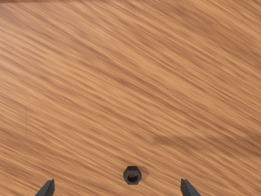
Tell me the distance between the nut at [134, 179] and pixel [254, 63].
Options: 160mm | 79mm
160mm
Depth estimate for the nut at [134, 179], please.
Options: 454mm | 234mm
234mm
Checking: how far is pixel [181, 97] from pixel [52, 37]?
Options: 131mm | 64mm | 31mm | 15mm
131mm
